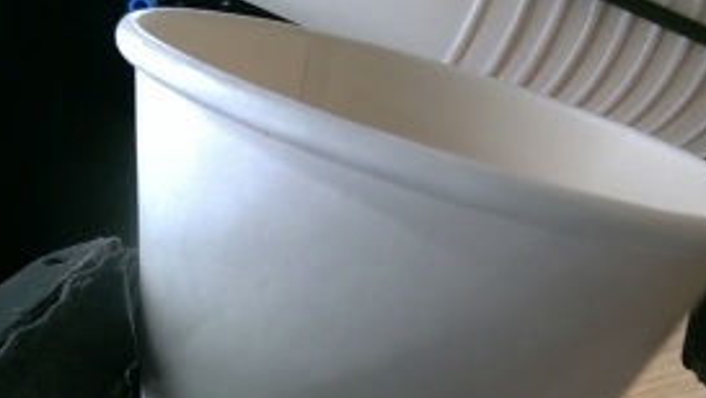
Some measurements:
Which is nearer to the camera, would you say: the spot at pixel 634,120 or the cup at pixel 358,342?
Should be the cup at pixel 358,342.
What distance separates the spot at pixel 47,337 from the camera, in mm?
Maybe 63 millimetres.
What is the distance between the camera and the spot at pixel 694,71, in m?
0.212 metres from the camera.
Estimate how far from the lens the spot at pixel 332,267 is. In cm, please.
Its depth is about 5.1 centimetres.
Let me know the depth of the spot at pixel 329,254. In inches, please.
Roughly 2.0 inches.
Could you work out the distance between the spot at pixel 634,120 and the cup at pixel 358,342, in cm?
Roughly 21.4 centimetres in a straight line.
